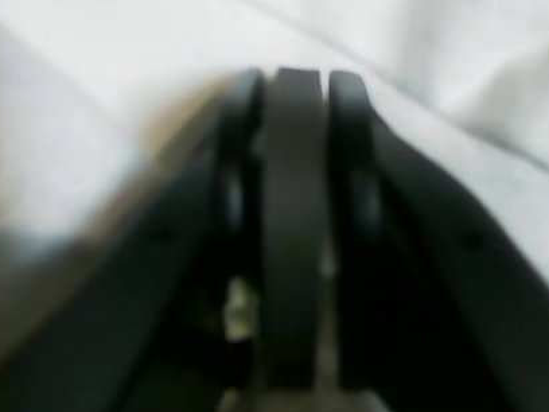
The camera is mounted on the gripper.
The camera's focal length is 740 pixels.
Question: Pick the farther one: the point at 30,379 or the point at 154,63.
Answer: the point at 154,63

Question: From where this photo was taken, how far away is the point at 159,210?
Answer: about 8.7 cm

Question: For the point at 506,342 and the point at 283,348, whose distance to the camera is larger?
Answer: the point at 283,348

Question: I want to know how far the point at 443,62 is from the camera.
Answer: about 11.7 cm

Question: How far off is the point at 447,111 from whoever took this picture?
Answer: about 11.7 cm

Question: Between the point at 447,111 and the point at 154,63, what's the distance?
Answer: about 4.7 cm

